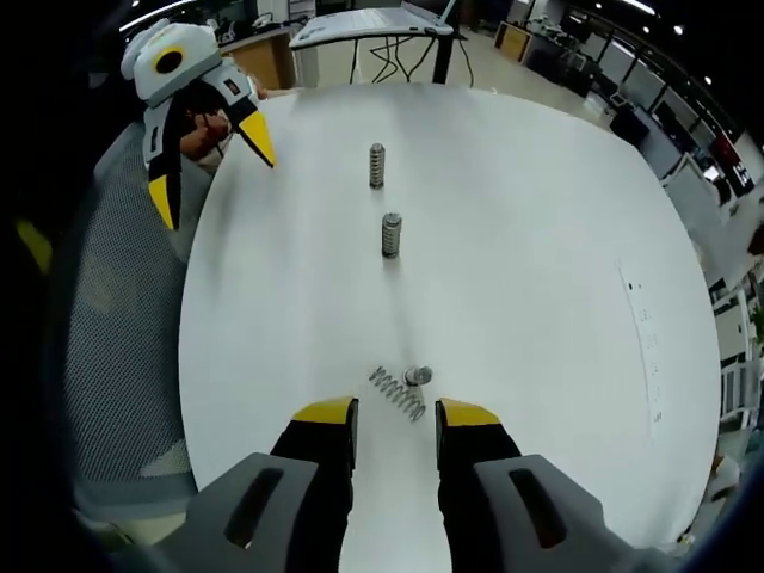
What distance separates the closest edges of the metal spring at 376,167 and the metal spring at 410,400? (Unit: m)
0.19 m
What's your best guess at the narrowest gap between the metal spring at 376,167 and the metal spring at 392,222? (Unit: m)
0.08 m
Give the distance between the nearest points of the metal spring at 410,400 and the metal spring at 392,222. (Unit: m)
0.10 m
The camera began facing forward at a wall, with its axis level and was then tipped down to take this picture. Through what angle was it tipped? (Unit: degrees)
68 degrees
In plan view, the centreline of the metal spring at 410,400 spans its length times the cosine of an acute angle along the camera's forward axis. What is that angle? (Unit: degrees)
44 degrees
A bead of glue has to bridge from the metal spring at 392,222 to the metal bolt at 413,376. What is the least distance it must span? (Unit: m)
0.10 m
